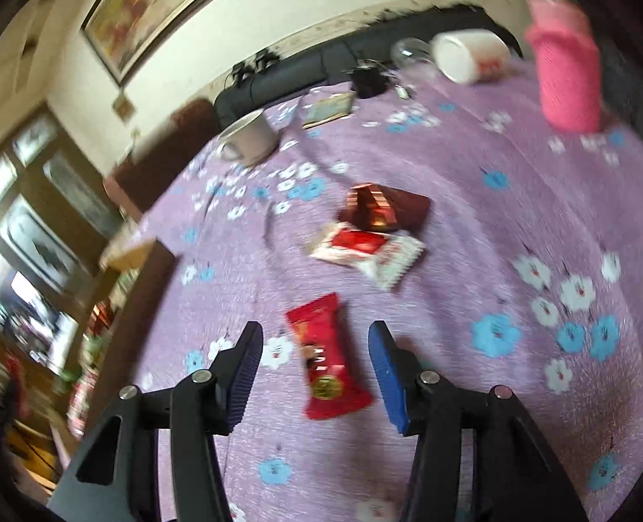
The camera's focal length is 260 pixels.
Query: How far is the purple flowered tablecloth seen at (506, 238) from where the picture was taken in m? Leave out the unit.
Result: 0.132
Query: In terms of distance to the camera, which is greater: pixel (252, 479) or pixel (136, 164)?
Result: pixel (136, 164)
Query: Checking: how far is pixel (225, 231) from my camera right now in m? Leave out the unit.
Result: 0.275
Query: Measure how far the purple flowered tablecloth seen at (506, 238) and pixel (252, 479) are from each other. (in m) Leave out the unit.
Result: 0.209
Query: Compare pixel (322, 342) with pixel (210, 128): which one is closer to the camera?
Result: pixel (322, 342)
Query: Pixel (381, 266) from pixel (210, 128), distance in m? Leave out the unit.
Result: 1.896
